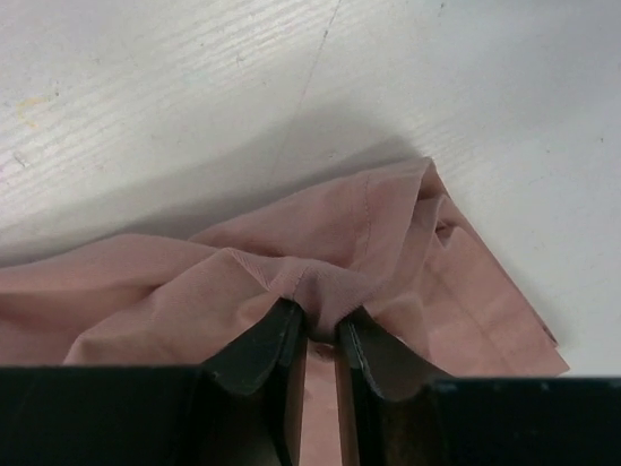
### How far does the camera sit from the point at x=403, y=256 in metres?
0.194

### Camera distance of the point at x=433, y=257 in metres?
0.209

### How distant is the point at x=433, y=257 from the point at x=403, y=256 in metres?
0.023

